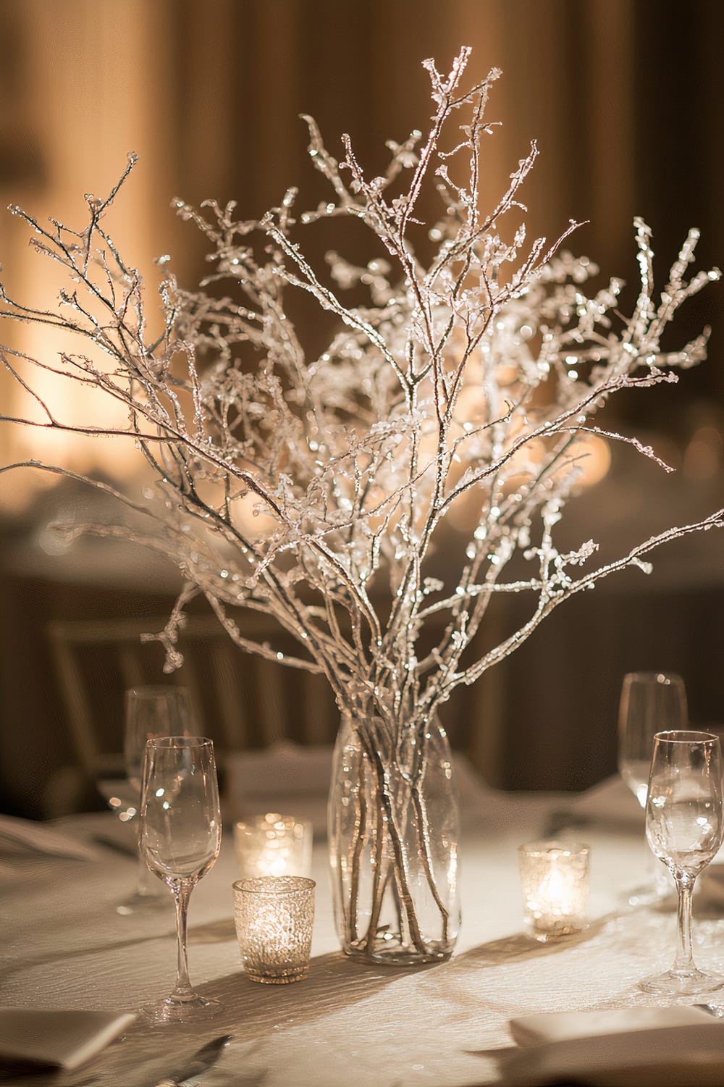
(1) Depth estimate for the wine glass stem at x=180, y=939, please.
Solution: 4.3 feet
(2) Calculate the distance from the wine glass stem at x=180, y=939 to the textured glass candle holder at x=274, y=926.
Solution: 0.2 feet
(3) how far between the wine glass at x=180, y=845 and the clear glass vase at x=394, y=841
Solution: 0.6 feet
